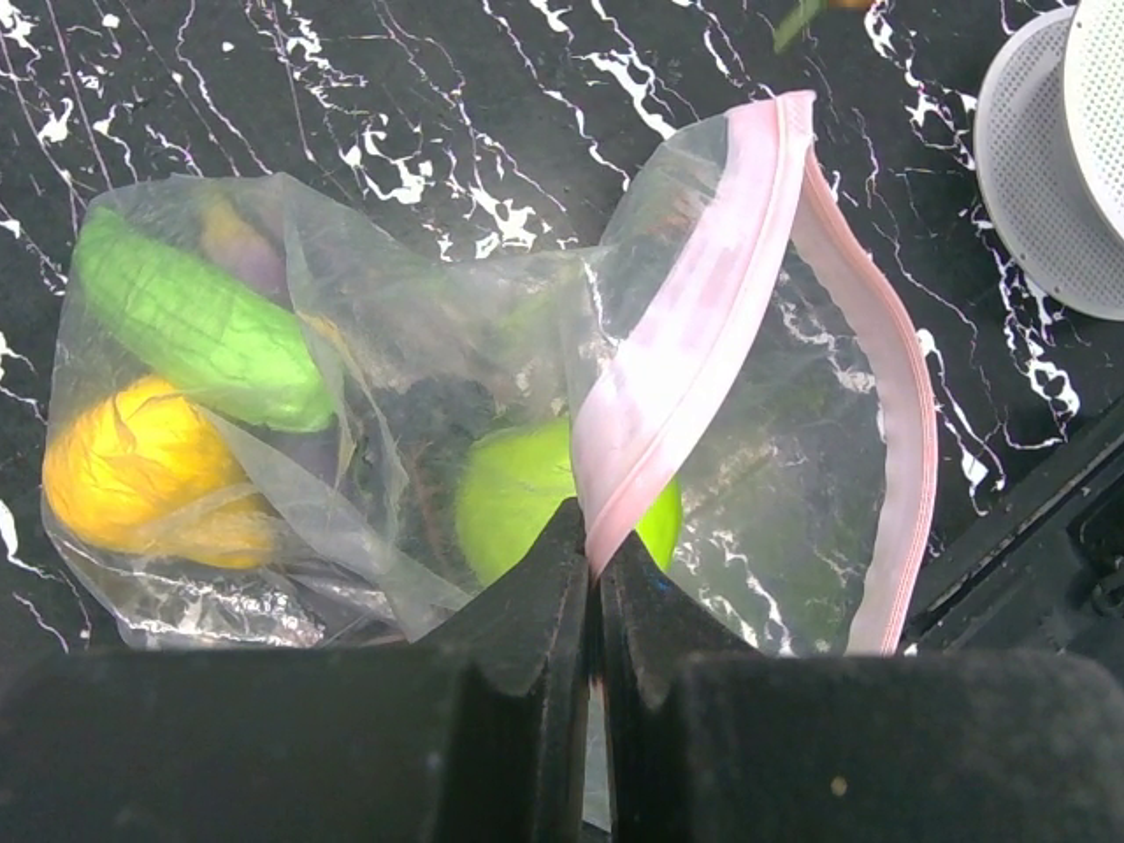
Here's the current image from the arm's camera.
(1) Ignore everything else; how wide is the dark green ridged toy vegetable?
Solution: 1.7 inches
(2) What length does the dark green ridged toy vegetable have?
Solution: 4.5 inches
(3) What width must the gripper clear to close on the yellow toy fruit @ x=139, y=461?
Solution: 2.4 inches
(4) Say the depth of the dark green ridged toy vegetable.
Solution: 10.5 inches
